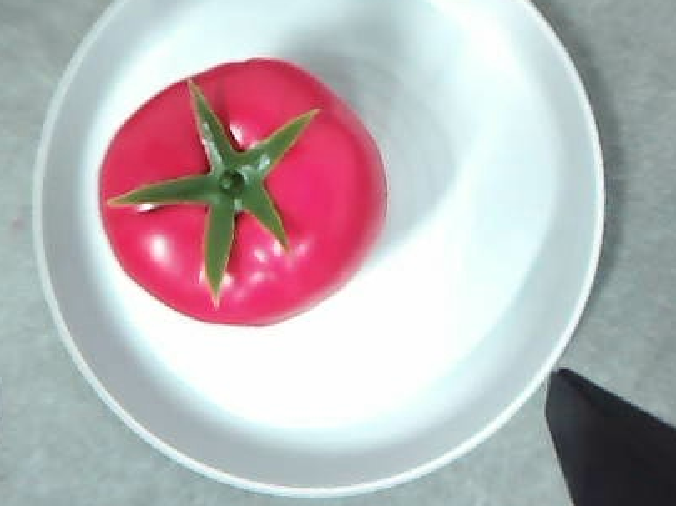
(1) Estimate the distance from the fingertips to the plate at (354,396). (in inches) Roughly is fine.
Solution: ~5 inches
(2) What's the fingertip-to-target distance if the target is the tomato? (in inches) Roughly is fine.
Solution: ~3 inches
